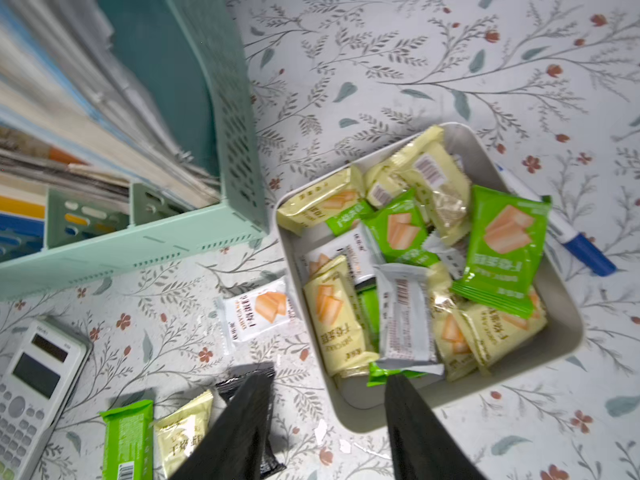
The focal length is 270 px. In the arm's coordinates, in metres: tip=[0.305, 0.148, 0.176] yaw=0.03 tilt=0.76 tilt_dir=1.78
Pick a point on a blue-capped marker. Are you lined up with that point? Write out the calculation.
Blue-capped marker: pixel (571, 237)
Where the gripper would land, going straight down: (356, 352)
Error right in the image ≈ 0.187 m
Error up in the image ≈ 0.089 m
Image right, in the arm's axes = (cos(yaw), sin(yaw)) = (cos(0.03), sin(0.03)) = (1.000, 0.030)
Image up, in the arm's axes = (-sin(yaw), cos(yaw)) = (-0.030, 1.000)
Move = error right × image right + error up × image up = 0.187 × (1.000, 0.030) + 0.089 × (-0.030, 1.000) = (0.184, 0.095) m
New position = tip + move = (0.305, 0.148) + (0.184, 0.095) = (0.489, 0.243) m
Distance to move = √(0.184² + 0.095²) = 0.207 m
Lined up (within 0.02 m)? 0.207 ≥ 0.02, so no
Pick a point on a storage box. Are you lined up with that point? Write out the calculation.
Storage box: pixel (555, 345)
Where the gripper would land, going straight down: (356, 352)
Error right in the image ≈ 0.141 m
Error up in the image ≈ 0.008 m
Image right, in the arm's axes = (cos(yaw), sin(yaw)) = (cos(0.03), sin(0.03)) = (1.000, 0.030)
Image up, in the arm's axes = (-sin(yaw), cos(yaw)) = (-0.030, 1.000)
Move = error right × image right + error up × image up = 0.141 × (1.000, 0.030) + 0.008 × (-0.030, 1.000) = (0.141, 0.012) m
New position = tip + move = (0.305, 0.148) + (0.141, 0.012) = (0.446, 0.160) m
Distance to move = √(0.141² + 0.012²) = 0.142 m
Lined up (within 0.02 m)? 0.142 ≥ 0.02, so no
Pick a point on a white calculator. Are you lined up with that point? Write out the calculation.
White calculator: pixel (18, 399)
Where the gripper would land, going straight down: (356, 352)
Error right in the image ≈ -0.349 m
Error up in the image ≈ -0.057 m
Image right, in the arm's axes = (cos(yaw), sin(yaw)) = (cos(0.03), sin(0.03)) = (1.000, 0.030)
Image up, in the arm's axes = (-sin(yaw), cos(yaw)) = (-0.030, 1.000)
Move = error right × image right + error up × image up = -0.349 × (1.000, 0.030) + (-0.057) × (-0.030, 1.000) = (-0.347, -0.067) m
New position = tip + move = (0.305, 0.148) + (-0.347, -0.067) = (-0.042, 0.081) m
Distance to move = √((-0.347)² + (-0.067)²) = 0.353 m
Lined up (within 0.02 m)? 0.353 ≥ 0.02, so no
